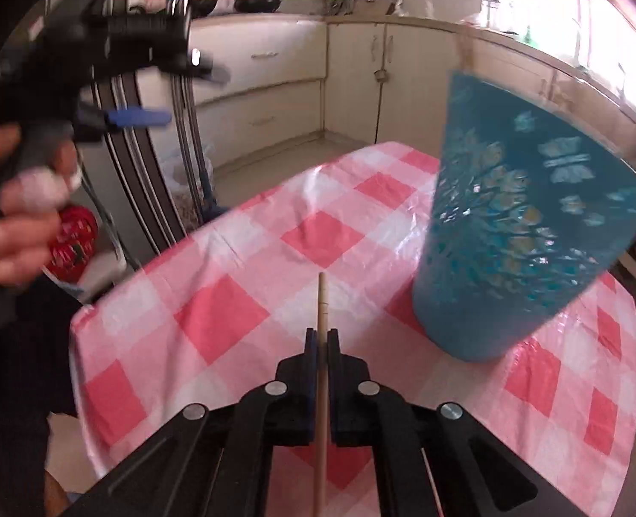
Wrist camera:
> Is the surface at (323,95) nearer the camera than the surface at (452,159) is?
No.
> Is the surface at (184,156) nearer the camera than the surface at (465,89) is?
No.
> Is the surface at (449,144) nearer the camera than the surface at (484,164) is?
No.
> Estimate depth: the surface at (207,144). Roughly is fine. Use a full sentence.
From the lens, the surface at (207,144) is about 0.87 m away.
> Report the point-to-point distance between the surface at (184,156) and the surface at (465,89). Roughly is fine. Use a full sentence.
The surface at (184,156) and the surface at (465,89) sit about 0.58 m from each other.
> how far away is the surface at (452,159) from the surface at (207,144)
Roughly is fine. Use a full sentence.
The 3D distance between the surface at (207,144) and the surface at (452,159) comes to 0.98 m.
